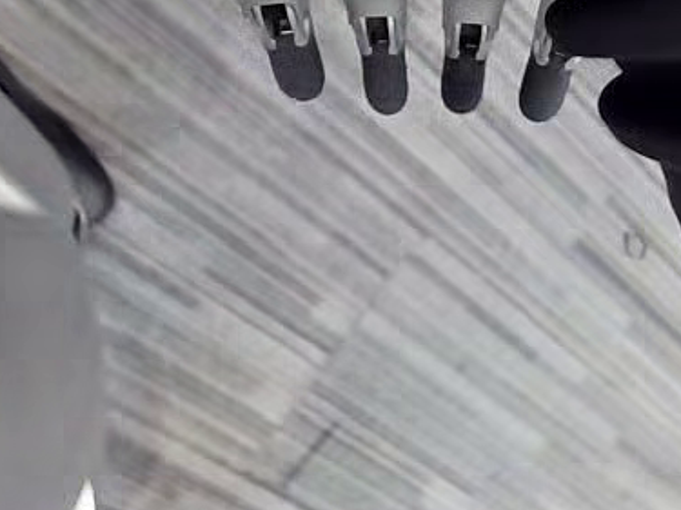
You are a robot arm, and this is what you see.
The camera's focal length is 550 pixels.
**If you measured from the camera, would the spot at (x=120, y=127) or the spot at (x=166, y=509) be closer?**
The spot at (x=120, y=127)

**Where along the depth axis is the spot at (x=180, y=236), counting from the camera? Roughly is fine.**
About 0.61 m

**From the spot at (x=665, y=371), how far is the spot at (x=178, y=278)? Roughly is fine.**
About 0.63 m

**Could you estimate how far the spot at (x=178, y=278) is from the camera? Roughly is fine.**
About 0.63 m

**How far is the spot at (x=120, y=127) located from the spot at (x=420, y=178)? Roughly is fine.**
About 0.30 m

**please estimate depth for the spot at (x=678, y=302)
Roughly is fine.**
About 0.67 m

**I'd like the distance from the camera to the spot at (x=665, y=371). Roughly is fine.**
About 0.70 m

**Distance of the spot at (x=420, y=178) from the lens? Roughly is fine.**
About 0.60 m

